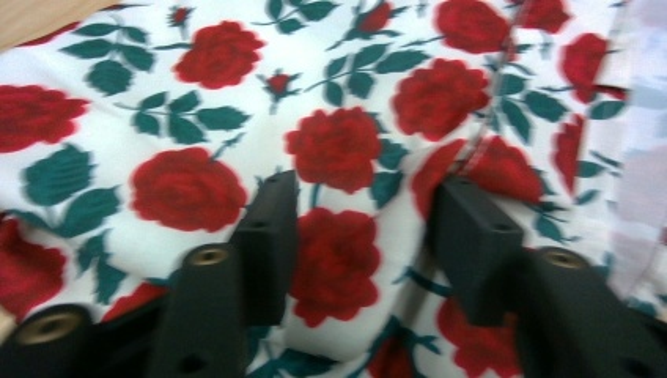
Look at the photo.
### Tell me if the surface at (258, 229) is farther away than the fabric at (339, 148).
No.

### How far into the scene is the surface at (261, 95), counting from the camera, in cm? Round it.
13 cm.

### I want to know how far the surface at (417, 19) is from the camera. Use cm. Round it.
15 cm.

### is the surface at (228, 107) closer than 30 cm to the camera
Yes.

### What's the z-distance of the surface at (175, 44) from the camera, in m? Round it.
0.15 m.

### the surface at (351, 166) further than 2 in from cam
Yes.

